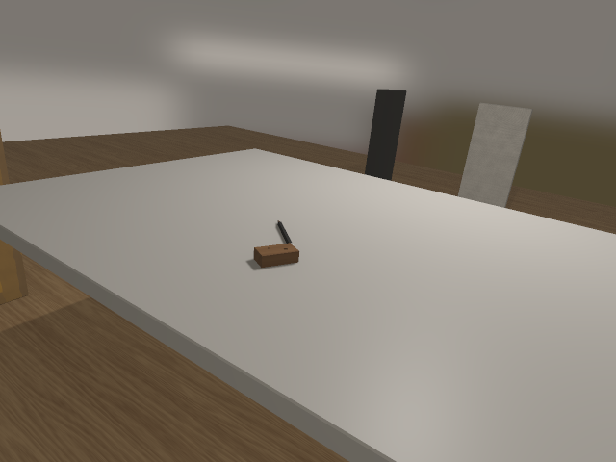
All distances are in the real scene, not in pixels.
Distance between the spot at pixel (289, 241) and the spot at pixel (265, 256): 96 mm
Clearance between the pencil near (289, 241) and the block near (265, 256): 10 mm
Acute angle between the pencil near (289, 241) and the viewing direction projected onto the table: 16 deg
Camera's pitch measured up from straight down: 69 deg
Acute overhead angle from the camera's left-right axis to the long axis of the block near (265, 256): 28 deg
